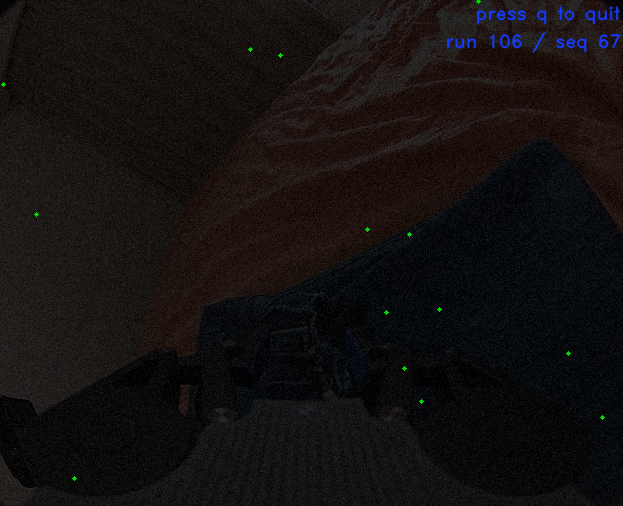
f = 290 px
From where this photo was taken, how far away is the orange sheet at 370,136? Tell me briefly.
About 31 cm.
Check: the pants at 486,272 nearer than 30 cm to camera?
Yes
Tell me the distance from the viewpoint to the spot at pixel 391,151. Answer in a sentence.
Its depth is about 25 cm.
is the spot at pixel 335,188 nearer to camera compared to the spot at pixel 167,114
Yes
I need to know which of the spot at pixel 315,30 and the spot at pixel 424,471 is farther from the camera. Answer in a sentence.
I'd go with the spot at pixel 315,30.
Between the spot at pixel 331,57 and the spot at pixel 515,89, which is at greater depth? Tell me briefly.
Looks like the spot at pixel 331,57.
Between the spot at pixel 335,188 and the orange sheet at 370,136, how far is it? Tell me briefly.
approx 8 cm
